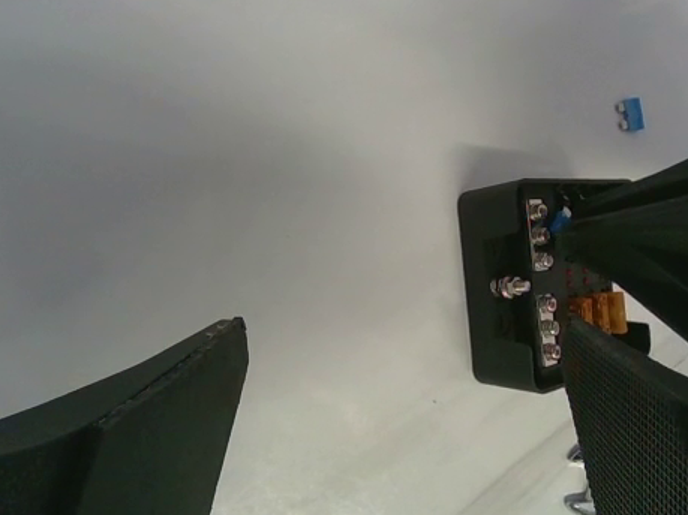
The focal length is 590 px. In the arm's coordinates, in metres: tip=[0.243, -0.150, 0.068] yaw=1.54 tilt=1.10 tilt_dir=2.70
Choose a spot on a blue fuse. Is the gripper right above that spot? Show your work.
Blue fuse: at (631, 110)
Where the gripper would land: (271, 319)
Error right in the image ≈ 0.217 m
Error up in the image ≈ 0.116 m
Image right, in the arm's axes = (cos(yaw), sin(yaw)) = (cos(1.54), sin(1.54)) = (0.031, 1.000)
Image up, in the arm's axes = (-sin(yaw), cos(yaw)) = (-1.000, 0.031)
Move = error right × image right + error up × image up = 0.217 × (0.031, 1.000) + 0.116 × (-1.000, 0.031) = (-0.109, 0.221) m
New position = tip + move = (0.243, -0.150) + (-0.109, 0.221) = (0.134, 0.071) m
Distance to move = √((-0.109)² + 0.221²) = 0.246 m
Lined up (within 0.02 m)? 0.246 ≥ 0.02, so no
